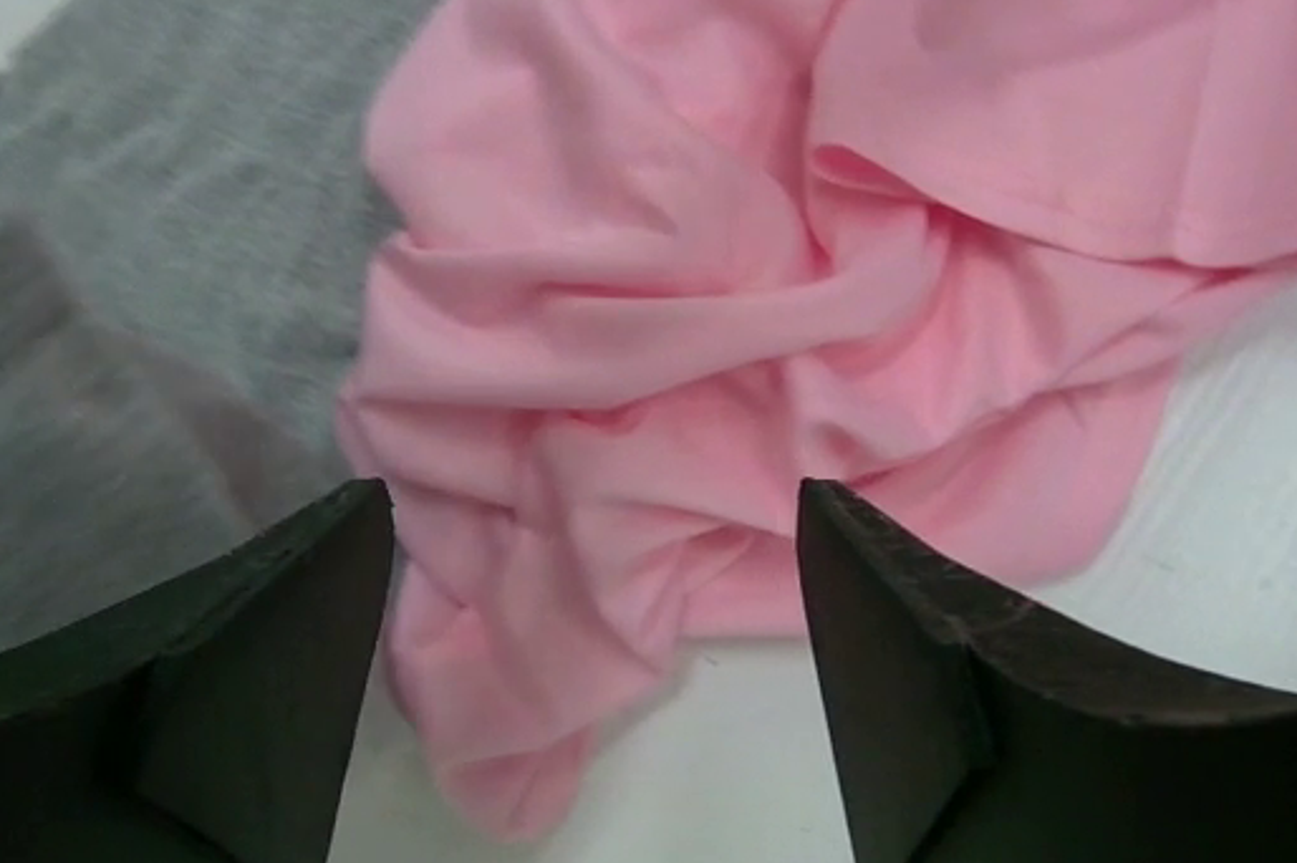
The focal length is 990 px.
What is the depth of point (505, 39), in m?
0.287
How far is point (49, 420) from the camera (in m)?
0.121
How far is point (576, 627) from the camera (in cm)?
28.3
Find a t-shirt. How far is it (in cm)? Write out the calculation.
Position in the image: (821, 228)
Endpoints: (367, 304), (1257, 304)
Size in pixels = 1257 - 367 = 890 px
Physical size ≈ 24.9 cm
Depth = focal length · physical size / size in pixels = 990 · 24.9 / 890 = 27.7 cm
